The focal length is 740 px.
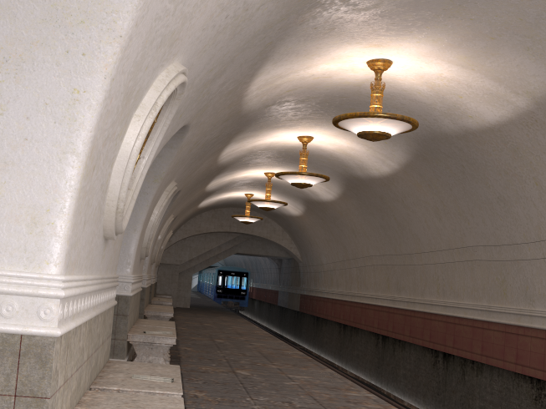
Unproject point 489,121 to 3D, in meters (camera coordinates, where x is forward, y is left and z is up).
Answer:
(9.66, -2.73, 1.05)

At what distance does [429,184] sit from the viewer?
13.0 metres

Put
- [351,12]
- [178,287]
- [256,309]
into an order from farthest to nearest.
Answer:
1. [256,309]
2. [178,287]
3. [351,12]

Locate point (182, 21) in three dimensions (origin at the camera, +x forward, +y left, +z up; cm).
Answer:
(406, 49, 100)

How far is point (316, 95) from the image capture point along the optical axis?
416 inches

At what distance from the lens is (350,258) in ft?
68.0

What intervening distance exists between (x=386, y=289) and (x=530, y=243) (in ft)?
23.7

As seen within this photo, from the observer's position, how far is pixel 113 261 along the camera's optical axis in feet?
18.9

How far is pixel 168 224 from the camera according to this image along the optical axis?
16.3m

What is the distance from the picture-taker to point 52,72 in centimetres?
303

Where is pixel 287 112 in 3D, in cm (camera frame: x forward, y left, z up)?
(1143, -21, 141)

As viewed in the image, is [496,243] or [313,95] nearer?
[313,95]

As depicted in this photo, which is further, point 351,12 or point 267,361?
point 267,361

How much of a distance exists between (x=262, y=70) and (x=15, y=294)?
17.9ft

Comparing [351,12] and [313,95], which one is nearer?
[351,12]

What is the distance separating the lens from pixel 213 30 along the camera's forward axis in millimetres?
5077

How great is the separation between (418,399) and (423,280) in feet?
7.90

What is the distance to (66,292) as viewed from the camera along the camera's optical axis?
10.2ft

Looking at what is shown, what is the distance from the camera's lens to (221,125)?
9981 mm

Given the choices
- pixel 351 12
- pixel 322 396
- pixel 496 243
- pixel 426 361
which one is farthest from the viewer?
pixel 426 361

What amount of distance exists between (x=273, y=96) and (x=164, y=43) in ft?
19.8

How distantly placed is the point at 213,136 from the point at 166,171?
1822 mm

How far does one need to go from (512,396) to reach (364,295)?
843 centimetres
